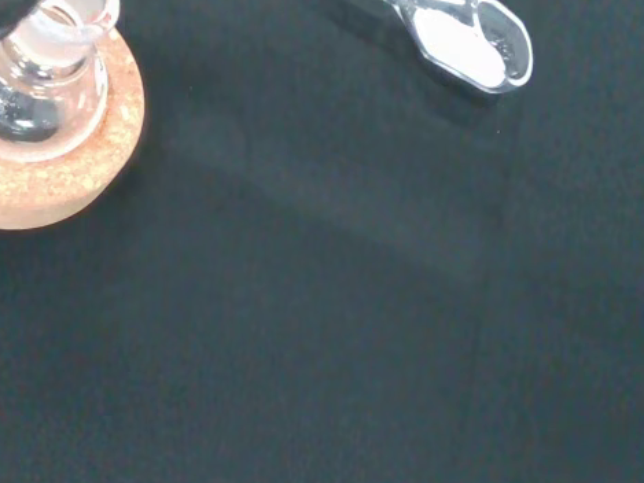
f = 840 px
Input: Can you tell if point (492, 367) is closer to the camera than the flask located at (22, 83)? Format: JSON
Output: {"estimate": false}
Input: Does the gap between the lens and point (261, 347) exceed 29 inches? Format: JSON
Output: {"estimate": false}
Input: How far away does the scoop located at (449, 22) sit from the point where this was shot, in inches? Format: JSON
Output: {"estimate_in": 14.6}
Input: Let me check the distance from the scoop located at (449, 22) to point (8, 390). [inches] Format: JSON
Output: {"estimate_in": 9.3}
